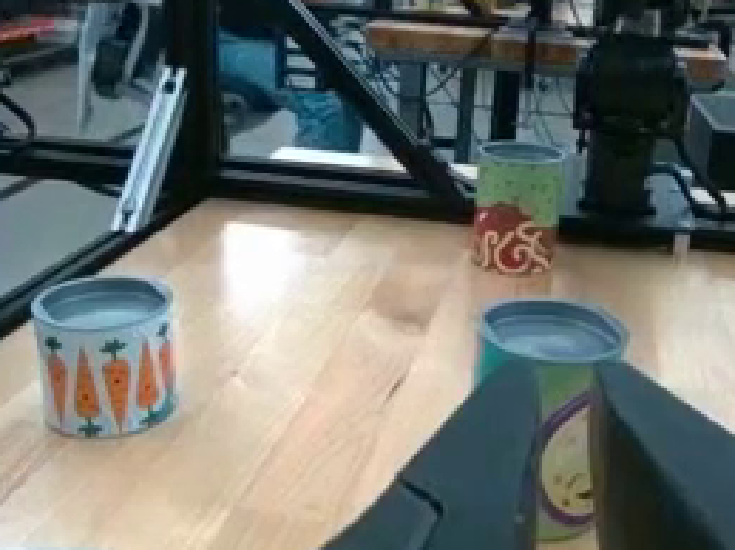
Who is nearer to the camera, the spot at pixel 571,494 or the carrot can near 103,352?
=> the spot at pixel 571,494
How far is the carrot can near 103,352 away from the spot at pixel 730,367, in inches? Spell it out.
=> fourteen inches
Tell me which of the spot at pixel 673,117 and the spot at pixel 730,367 is more distant from the lens.
=> the spot at pixel 673,117
Under 40 inches from the camera, the spot at pixel 495,35? Yes or no?
=> no
Tell me how far it is between the spot at pixel 673,117 and the spot at pixel 140,250. Give it in inches. Spell it out.
=> seventeen inches
Range to the spot at pixel 140,250, in inches? Spell it out.
=> twenty-seven inches
camera to the spot at pixel 95,163 distance pls
Give it in inches. Spell it out.
=> thirty-three inches
Tell me if the spot at pixel 129,418 is nearer to the camera than 10 inches. Yes or no?
=> no
